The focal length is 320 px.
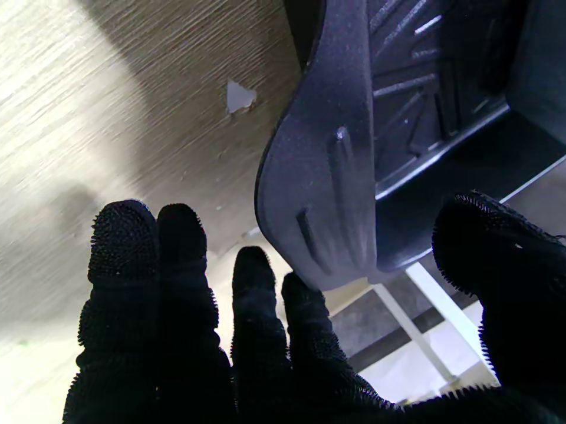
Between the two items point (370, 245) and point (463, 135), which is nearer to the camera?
point (370, 245)

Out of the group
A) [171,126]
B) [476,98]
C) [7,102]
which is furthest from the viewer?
[476,98]

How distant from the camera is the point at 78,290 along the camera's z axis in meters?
0.160

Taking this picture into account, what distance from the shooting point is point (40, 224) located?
123 mm

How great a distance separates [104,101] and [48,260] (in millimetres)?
79

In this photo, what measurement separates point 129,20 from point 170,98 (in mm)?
27

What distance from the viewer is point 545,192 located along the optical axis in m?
0.492

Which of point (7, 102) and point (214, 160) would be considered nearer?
point (7, 102)

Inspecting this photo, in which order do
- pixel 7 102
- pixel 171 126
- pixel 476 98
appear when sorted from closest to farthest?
pixel 7 102 < pixel 171 126 < pixel 476 98

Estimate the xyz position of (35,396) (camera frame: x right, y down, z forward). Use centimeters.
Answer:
(-16.9, 12.5, 21.6)

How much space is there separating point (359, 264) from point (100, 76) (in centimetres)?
12.0

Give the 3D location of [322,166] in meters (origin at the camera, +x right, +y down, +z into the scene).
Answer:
(0.010, -0.011, 0.082)

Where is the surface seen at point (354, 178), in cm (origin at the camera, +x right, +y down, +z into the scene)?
(2.0, -0.9, 9.1)

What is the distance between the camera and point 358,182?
9.4 centimetres

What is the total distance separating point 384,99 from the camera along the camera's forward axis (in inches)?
6.75

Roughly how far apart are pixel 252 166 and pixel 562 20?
0.535ft

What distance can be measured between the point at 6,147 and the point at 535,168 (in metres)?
0.291

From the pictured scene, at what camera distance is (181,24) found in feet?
0.321

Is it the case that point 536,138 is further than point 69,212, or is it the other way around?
point 536,138

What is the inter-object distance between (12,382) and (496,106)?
1.214ft

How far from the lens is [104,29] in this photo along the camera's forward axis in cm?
8.9

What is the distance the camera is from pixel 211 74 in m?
0.114

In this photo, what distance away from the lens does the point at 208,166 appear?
0.145 m
